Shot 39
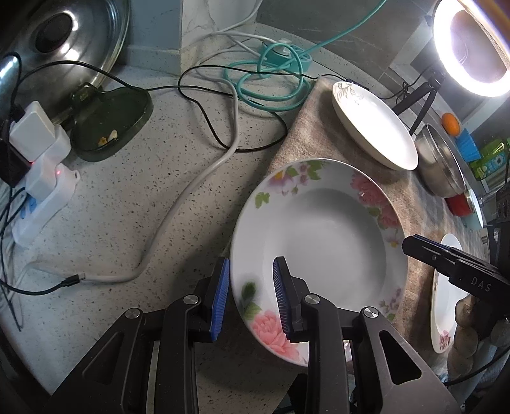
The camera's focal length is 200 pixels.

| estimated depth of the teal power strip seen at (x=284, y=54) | 29.2 cm. |
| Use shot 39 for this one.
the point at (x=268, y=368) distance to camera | 14.3 cm. |
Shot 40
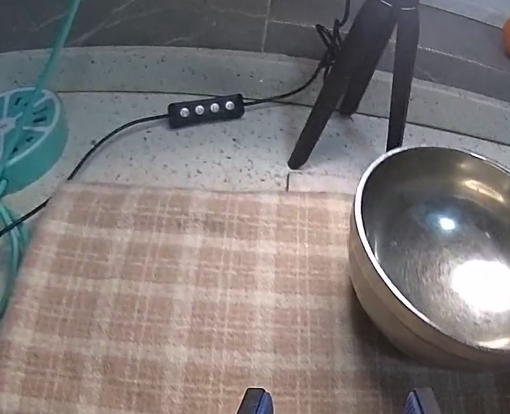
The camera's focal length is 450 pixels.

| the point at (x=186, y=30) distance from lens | 39.4 cm. |
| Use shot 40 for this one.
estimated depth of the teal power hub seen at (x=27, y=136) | 34.9 cm. |
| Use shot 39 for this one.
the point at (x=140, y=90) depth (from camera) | 21.0 cm. |
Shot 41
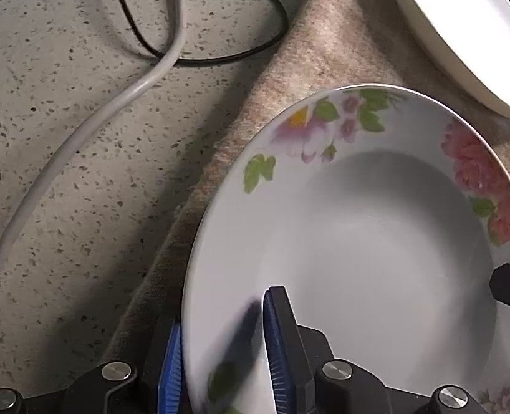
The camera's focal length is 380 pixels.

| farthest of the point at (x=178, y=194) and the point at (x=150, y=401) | The point at (x=178, y=194). |
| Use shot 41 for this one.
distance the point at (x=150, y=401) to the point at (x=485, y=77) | 30.1 cm. |
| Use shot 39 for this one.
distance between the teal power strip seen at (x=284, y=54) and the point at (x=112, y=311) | 47.9 cm. |
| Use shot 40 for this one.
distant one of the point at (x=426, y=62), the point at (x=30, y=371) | The point at (x=426, y=62). |
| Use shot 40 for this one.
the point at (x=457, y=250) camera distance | 26.0 cm. |
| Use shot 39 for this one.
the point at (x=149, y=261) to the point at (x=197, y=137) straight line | 14.9 cm. |
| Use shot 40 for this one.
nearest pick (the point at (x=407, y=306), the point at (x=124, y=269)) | The point at (x=407, y=306). |
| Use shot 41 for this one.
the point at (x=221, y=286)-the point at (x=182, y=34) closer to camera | The point at (x=221, y=286). |
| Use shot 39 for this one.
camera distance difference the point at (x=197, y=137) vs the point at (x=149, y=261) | 5.5 cm. |
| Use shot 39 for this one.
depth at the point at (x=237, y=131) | 22.5 cm. |
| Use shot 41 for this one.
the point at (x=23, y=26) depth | 17.1 cm. |
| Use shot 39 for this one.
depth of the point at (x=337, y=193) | 17.3 cm. |
